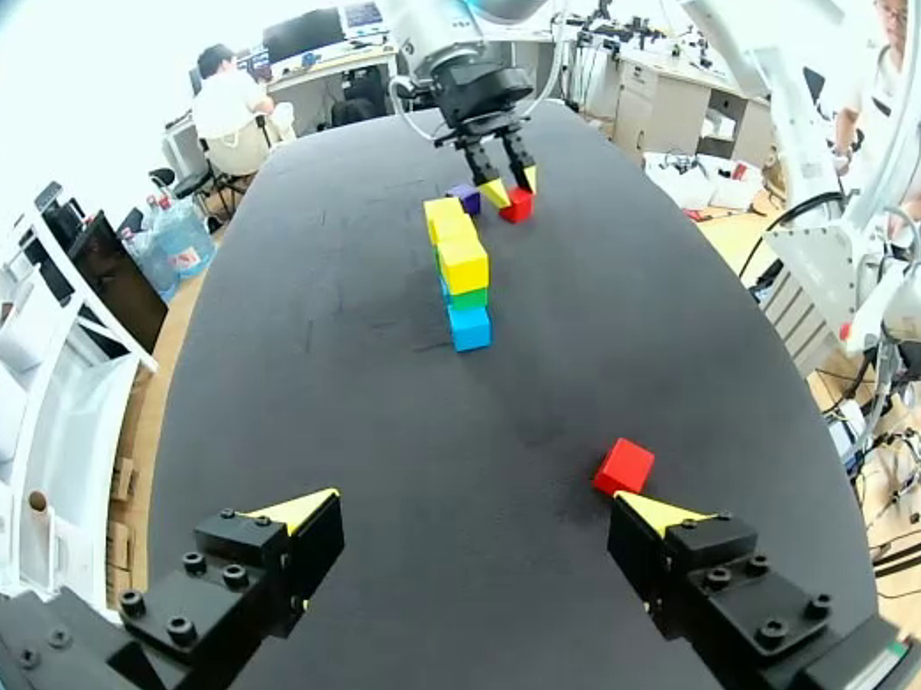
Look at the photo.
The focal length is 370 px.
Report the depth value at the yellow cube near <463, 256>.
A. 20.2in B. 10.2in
B
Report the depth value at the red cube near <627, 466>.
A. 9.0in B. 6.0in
A
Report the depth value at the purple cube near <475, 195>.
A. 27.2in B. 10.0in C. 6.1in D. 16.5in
D
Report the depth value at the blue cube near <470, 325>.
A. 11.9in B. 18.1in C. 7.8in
A
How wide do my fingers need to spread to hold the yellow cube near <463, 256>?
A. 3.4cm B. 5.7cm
A
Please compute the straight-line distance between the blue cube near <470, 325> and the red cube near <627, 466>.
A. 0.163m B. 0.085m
A
